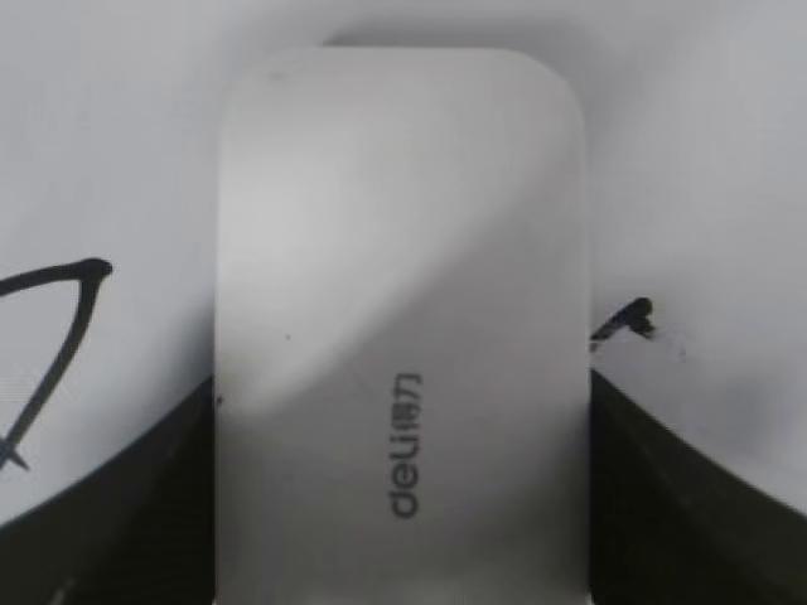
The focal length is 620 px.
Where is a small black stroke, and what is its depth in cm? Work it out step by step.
Location: (627, 315)
Opposite edges: (597, 328), (652, 317)
Size in pixels = sqrt((652 - 597)^2 + (328 - 317)^2) = 56 px
True size: about 1.3 cm
Distance from the camera = focal length * true size / size in pixels = 620 * 1.3 / 56 = 14.4 cm
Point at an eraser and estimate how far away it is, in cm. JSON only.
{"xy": [401, 315], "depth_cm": 10.0}
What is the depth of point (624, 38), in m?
0.137
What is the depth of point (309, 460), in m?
0.100
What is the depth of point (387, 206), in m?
0.101
